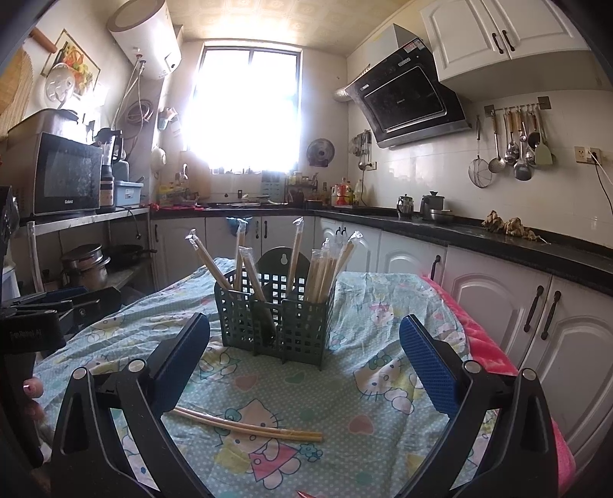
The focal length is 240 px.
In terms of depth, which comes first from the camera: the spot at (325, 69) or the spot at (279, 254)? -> The spot at (279, 254)
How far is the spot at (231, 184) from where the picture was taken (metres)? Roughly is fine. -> 2.1 m
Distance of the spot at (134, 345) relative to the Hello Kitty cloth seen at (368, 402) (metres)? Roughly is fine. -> 0.4 m
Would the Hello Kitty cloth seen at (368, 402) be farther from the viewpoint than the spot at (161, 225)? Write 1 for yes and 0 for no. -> 0
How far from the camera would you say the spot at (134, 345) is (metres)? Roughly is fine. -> 0.3 m
